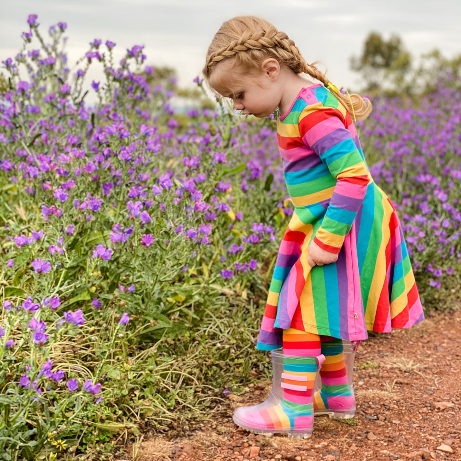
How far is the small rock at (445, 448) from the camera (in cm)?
213.5
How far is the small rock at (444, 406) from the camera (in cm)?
249.0
